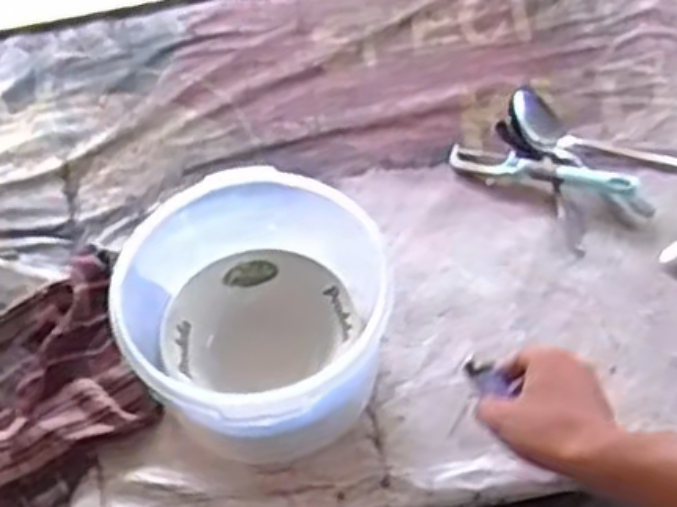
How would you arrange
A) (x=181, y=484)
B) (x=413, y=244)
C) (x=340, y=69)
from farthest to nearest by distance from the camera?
(x=340, y=69) > (x=413, y=244) > (x=181, y=484)

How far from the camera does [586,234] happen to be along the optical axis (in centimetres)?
97.2

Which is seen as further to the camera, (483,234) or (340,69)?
(340,69)

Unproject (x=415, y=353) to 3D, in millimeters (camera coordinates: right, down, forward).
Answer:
(66, 87, 905)

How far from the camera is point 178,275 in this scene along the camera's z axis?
37.62 inches

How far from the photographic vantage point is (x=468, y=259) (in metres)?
0.962

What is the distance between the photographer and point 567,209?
0.989 metres

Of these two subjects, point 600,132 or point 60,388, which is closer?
point 60,388

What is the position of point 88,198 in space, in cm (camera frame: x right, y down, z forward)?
(-24.6, -5.4, 102.8)

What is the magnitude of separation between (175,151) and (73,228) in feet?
0.418

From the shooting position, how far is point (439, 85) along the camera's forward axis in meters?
1.092

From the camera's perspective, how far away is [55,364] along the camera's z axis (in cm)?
88.2

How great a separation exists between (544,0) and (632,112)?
185mm

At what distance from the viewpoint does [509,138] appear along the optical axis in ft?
3.340

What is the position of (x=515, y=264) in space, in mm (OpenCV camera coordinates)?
(162, 10, 962)

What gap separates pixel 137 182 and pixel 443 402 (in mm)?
373

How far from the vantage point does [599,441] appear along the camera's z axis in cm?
67.4

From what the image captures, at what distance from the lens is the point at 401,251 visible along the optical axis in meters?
0.960

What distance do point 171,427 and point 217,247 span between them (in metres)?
0.171

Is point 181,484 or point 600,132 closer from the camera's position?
point 181,484

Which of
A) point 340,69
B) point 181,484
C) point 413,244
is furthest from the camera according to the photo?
point 340,69

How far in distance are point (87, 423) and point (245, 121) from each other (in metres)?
0.369

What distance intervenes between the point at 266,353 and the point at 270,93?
0.336 meters
